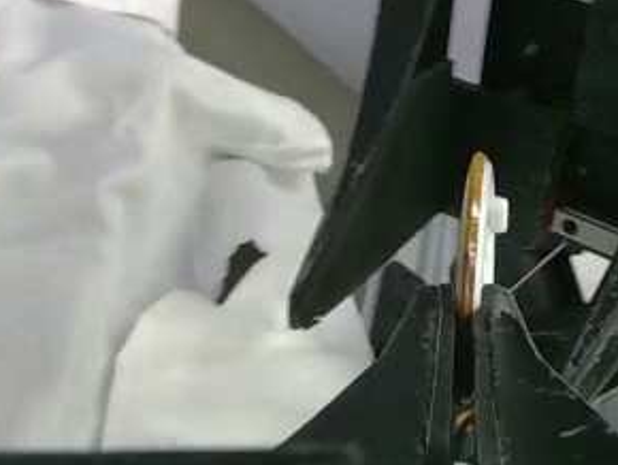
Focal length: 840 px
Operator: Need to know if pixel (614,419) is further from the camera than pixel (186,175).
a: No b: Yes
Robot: b: Yes
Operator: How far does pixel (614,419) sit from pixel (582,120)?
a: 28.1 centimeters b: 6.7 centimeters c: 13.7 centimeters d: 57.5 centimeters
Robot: d: 57.5 centimeters
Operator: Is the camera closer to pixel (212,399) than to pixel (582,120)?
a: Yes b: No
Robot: b: No
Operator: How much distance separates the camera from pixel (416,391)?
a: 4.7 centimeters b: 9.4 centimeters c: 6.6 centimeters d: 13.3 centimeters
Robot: b: 9.4 centimeters
